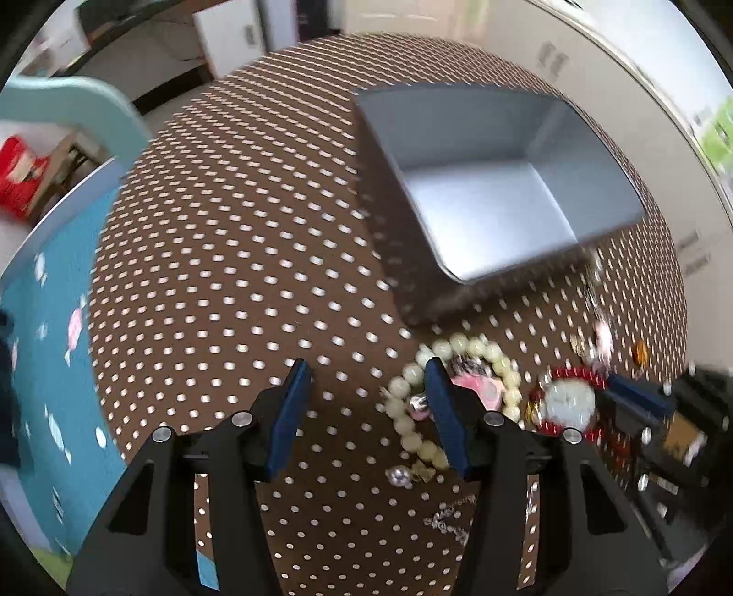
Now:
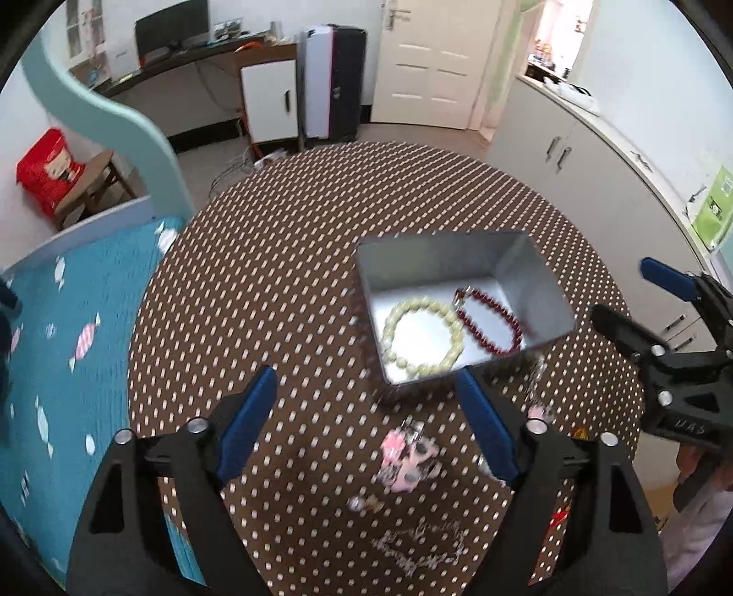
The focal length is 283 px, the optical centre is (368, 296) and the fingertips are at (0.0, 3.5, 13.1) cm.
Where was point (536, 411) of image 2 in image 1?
[599, 319]
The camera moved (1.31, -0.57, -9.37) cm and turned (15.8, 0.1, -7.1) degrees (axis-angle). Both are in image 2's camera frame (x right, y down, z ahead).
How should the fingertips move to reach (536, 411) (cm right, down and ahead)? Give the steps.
Same point in image 1: (599, 319)
Lens distortion: too large to triangulate
Depth by eye ~ 18.4 cm
Right of the camera ~ 13.6 cm
Down from the camera ~ 9.2 cm
From the fingertips = (right, down, depth) - fingertips = (13.6, 9.2, 18.4) - (0.0, 3.5, 13.1) = (13.6, 5.7, 5.3) cm
Is that point where the fingertips would close? no
